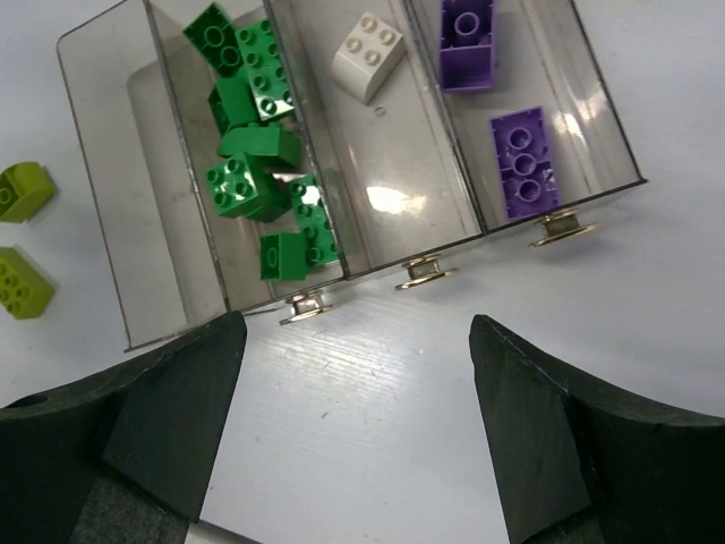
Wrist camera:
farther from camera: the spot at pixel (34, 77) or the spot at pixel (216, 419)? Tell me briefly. the spot at pixel (34, 77)
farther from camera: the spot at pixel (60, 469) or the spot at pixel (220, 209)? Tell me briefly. the spot at pixel (220, 209)
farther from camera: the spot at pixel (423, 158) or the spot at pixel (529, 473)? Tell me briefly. the spot at pixel (423, 158)
